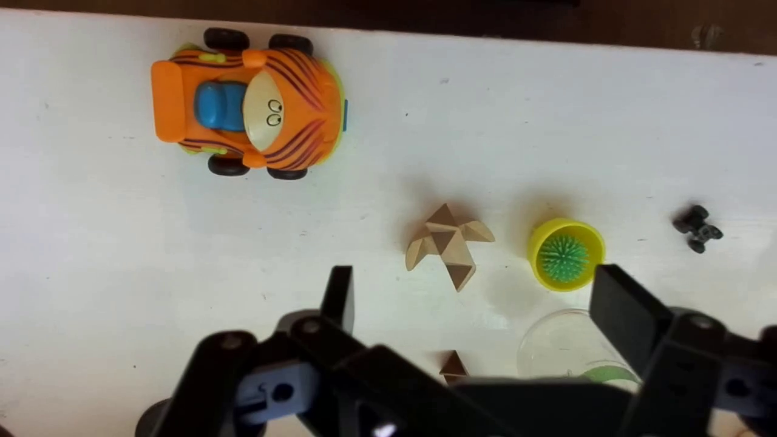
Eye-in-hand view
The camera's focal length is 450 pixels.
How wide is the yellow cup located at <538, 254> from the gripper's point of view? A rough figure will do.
roughly 6 centimetres
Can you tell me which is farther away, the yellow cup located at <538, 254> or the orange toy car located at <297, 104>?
I think the yellow cup.
